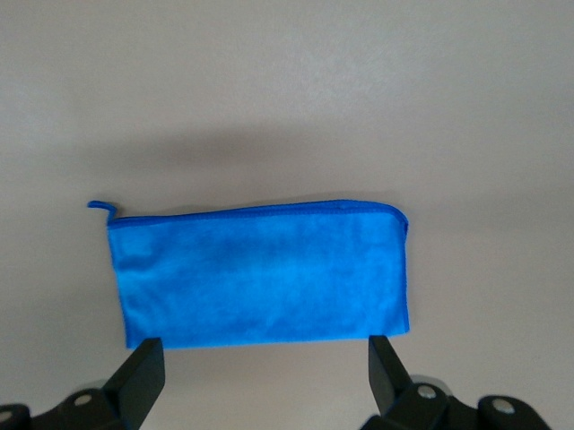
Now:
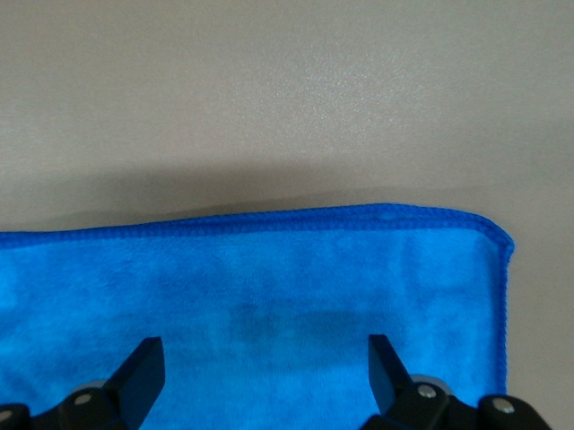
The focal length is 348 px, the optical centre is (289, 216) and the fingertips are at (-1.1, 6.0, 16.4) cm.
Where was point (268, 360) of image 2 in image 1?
[282, 281]
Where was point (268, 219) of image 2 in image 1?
[282, 208]
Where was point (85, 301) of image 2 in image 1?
[187, 251]
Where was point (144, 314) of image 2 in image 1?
[217, 258]
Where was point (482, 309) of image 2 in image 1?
[395, 254]
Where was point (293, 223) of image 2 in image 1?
[295, 210]
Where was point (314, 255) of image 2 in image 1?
[306, 227]
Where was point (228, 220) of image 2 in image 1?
[261, 209]
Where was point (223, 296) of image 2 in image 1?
[259, 249]
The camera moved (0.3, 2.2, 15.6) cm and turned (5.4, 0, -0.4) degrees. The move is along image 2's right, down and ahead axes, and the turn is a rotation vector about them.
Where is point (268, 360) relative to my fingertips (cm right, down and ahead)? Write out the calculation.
Same point in image 1: (282, 281)
Lens distortion: small
Without the rotation = (282, 281) rotated by (-5.4, 0, 0.4) degrees = (281, 316)
Parallax in y = 316 - 360 = -44 px
Pixels from centre = 316 - 216 = 100 px
Depth = (focal length * move down - pixels from centre * move ahead) / parallax = (348 * 2.2 - 100 * 15.6) / (-44) = (765.6 - 1560) / (-44) = -794.4 / (-44) = 18.1 cm
Right of the camera = (x - centre x) * depth / focal length = (268 - 289) * 18.1 / 348 = -1.1 cm
Down from the camera = (y - centre y) * depth / focal length = (360 - 216) * 18.1 / 348 = 7.5 cm
From the fingertips = (right, down, depth) - fingertips = (-1.1, 7.5, 18.1) - (-1.1, 6.0, 16.4) = (0.0, 1.5, 1.7) cm
If I closed now, would that point be between the fingertips? maybe
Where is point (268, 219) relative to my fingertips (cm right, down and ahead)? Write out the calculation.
Same point in image 1: (282, 208)
Lens distortion: small
Without the rotation = (282, 208) rotated by (-5.4, 0, 0.4) degrees = (282, 241)
Parallax in y = 241 - 219 = 22 px
Pixels from centre = 241 - 216 = 25 px
Depth = (focal length * move down - pixels from centre * move ahead) / parallax = (348 * 2.2 - 25 * 15.6) / 22 = (765.6 - 390) / 22 = 375.6 / 22 = 17.1 cm
Right of the camera = (x - centre x) * depth / focal length = (268 - 289) * 17.1 / 348 = -1.0 cm
Down from the camera = (y - centre y) * depth / focal length = (219 - 216) * 17.1 / 348 = 0.1 cm
From the fingertips = (right, down, depth) - fingertips = (-1.0, 0.1, 17.1) - (-1.1, 6.0, 16.4) = (0.1, -5.9, 0.7) cm
If I closed now, would that point be between the fingertips? no
